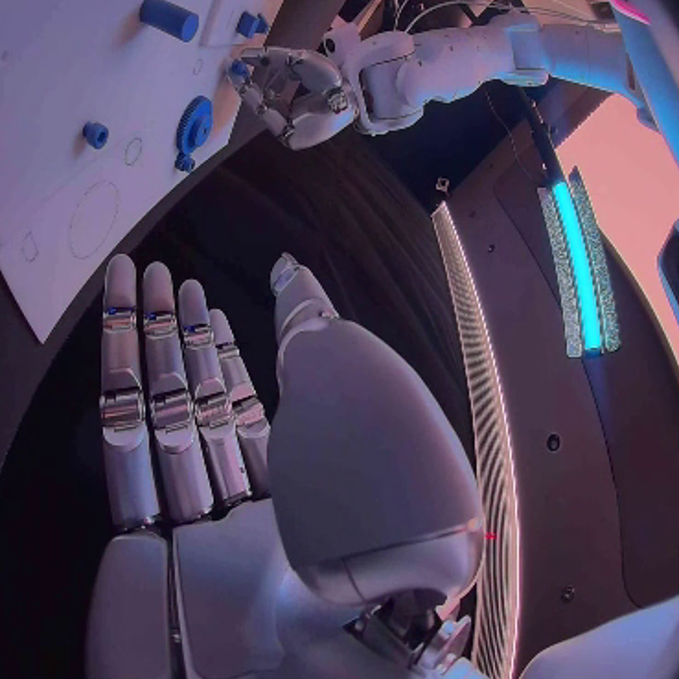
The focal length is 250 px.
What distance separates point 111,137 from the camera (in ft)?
0.449

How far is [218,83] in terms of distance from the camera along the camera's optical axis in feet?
0.864

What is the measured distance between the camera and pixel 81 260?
6.56 inches

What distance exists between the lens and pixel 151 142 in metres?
0.202

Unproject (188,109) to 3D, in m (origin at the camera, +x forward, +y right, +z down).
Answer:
(0.232, -0.184, -0.246)

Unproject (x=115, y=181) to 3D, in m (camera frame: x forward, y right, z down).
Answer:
(0.172, -0.229, -0.140)

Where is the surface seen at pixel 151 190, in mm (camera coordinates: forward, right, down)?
(254, -249, -170)

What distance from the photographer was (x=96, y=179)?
0.143m

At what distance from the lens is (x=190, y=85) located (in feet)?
0.682

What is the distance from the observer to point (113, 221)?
0.653 feet

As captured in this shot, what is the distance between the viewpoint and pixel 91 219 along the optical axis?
0.521 ft

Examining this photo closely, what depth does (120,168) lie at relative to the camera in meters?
0.171
